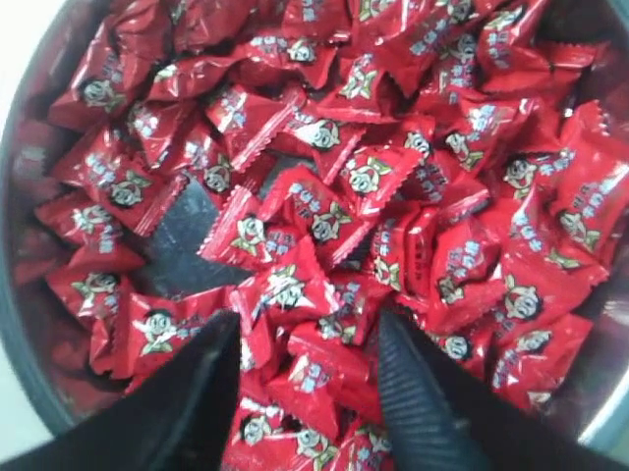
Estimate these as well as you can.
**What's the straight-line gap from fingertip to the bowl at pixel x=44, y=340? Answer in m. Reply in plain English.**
Straight-line range from the fingertips to the bowl at pixel x=44, y=340: 0.109 m.

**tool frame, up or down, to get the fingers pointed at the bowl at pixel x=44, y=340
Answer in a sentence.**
For pointing at the bowl at pixel x=44, y=340, the required vertical shift in the tool frame is down.

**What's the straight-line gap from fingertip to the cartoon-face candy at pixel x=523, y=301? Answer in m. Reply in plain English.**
Straight-line range from the fingertips to the cartoon-face candy at pixel x=523, y=301: 0.083 m.

